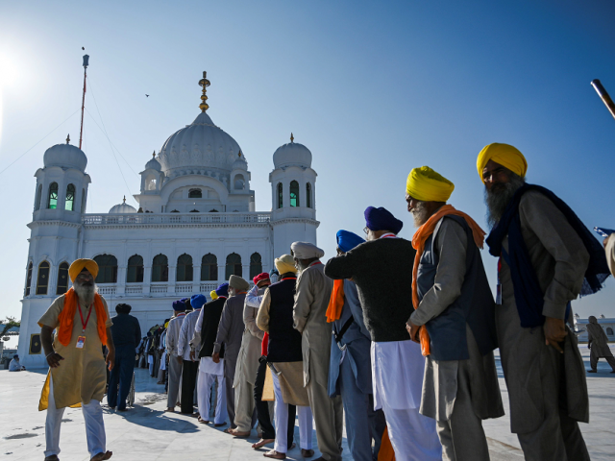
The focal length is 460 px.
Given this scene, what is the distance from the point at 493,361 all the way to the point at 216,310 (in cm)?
440

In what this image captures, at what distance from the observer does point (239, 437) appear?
4910 mm

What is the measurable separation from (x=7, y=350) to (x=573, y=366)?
5817cm

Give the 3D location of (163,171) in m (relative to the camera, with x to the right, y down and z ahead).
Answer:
(-10.48, -4.31, 33.88)

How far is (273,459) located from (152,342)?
11512 mm

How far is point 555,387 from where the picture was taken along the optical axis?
7.36ft

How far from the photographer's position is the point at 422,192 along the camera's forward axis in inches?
114

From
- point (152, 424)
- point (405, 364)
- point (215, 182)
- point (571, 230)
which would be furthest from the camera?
point (215, 182)

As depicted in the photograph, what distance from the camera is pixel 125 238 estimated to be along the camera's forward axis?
25344 mm

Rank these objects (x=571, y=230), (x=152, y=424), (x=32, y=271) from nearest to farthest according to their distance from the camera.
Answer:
1. (x=571, y=230)
2. (x=152, y=424)
3. (x=32, y=271)

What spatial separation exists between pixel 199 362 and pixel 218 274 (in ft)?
60.5

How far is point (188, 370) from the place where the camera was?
22.0 feet

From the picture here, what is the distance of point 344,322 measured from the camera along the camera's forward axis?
3.64m

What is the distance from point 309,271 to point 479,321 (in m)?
1.91

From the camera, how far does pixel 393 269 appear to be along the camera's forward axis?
10.2 feet

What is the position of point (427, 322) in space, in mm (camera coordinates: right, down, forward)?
(648, 497, 2516)

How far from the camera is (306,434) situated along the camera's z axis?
162 inches

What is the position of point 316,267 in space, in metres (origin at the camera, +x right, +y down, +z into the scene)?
(0.08, 0.33, 4.19)

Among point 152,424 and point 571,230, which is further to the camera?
point 152,424

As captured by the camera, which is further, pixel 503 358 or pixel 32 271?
pixel 32 271

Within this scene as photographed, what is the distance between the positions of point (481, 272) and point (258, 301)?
2.98 meters

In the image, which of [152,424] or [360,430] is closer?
[360,430]

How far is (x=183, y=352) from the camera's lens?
22.9ft
